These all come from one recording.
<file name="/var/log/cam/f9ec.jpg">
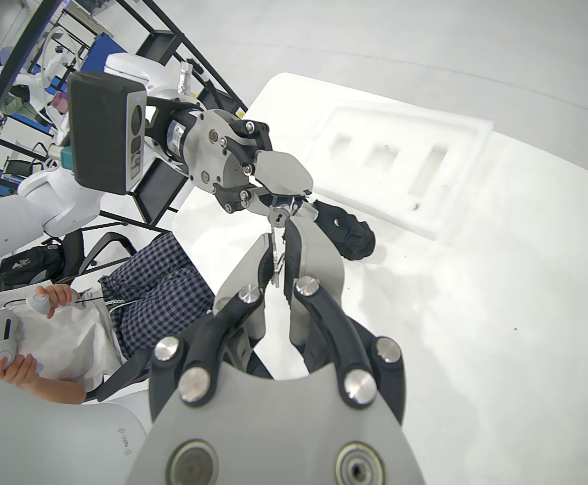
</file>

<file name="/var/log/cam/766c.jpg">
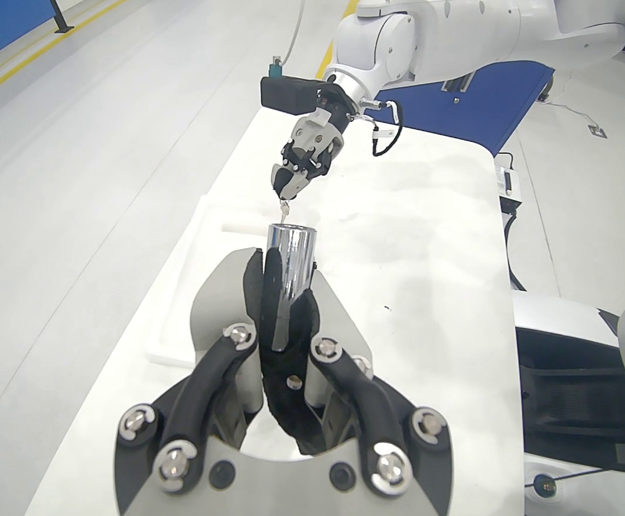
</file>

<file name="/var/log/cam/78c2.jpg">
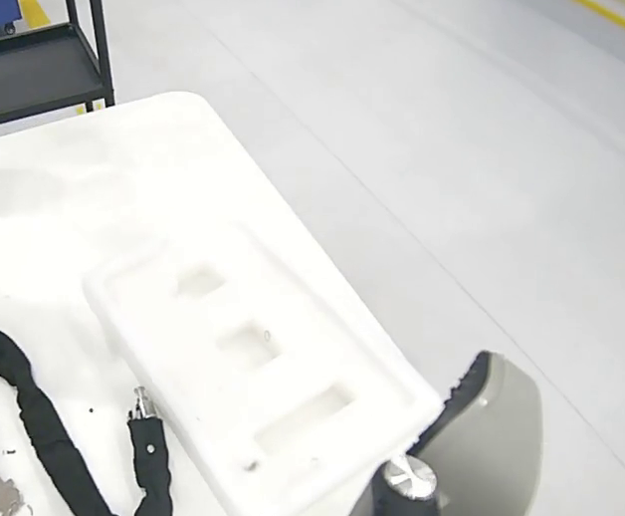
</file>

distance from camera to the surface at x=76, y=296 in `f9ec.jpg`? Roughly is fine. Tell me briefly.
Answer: Around 72 cm.
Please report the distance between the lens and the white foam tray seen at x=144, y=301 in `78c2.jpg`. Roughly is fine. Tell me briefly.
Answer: It's about 45 cm away.
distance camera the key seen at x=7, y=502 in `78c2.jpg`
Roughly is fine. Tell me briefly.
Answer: Around 32 cm.
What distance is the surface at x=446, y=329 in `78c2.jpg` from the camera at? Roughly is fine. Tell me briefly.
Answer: 134 cm.
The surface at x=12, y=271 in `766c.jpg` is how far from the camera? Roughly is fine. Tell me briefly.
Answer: Maybe 106 cm.
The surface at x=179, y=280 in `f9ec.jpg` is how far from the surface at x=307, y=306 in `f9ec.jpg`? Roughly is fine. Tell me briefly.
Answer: approx 72 cm
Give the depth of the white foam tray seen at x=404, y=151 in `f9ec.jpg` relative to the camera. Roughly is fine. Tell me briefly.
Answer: 38 cm or so.
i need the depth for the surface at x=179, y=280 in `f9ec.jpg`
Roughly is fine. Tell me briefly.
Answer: Estimated at 70 cm.
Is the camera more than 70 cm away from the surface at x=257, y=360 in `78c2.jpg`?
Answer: no
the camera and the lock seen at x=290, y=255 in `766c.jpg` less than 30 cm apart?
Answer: yes
